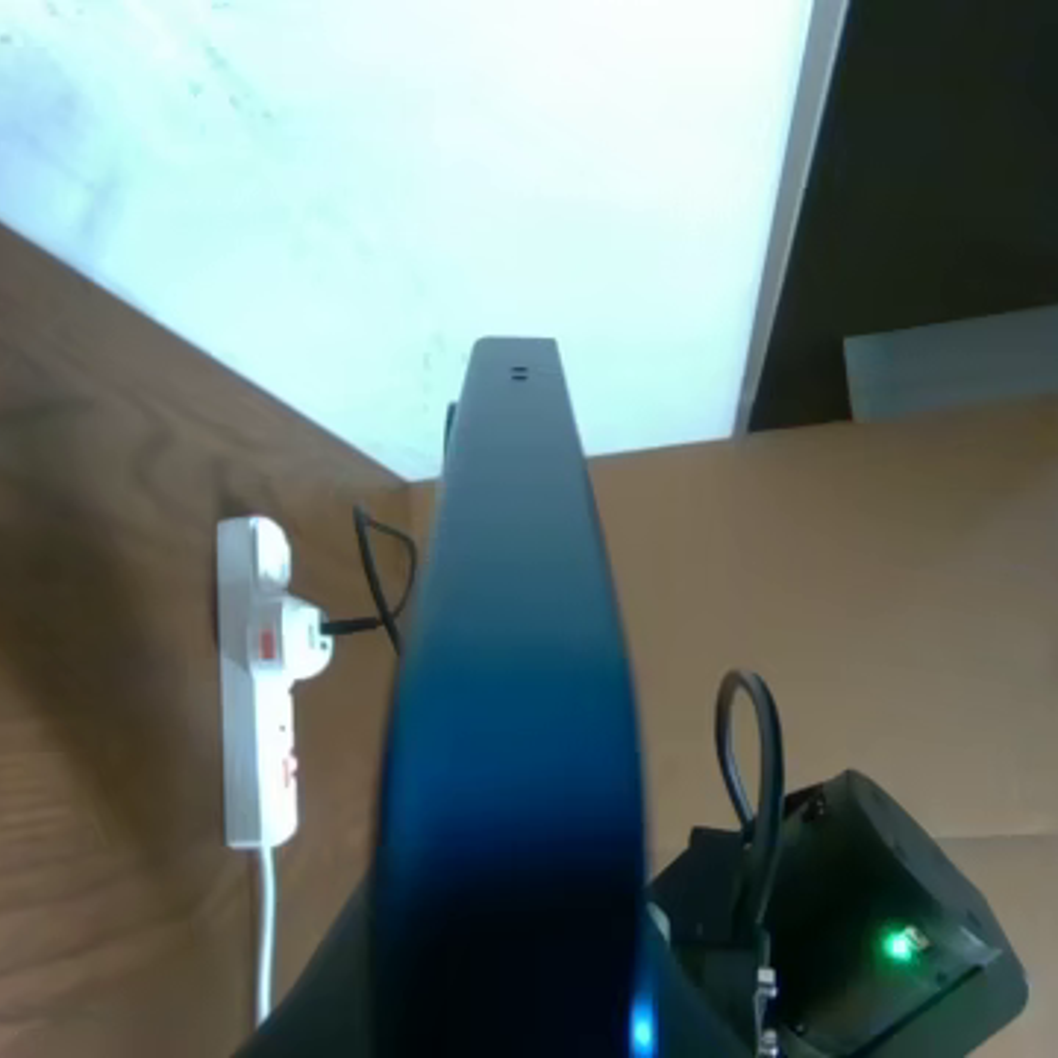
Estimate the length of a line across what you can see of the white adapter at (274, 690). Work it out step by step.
Real span ≈ 20.3 cm
Edges: (274, 524), (274, 844)
Apparent span = 844 - 524 = 320 px
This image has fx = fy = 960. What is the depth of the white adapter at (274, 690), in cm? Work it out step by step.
Distance from the camera = focal length · real span / apparent span = 960 · 20.3 / 320 = 60.9 cm
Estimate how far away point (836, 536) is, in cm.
94.7
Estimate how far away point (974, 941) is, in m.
0.234
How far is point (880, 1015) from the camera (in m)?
0.238
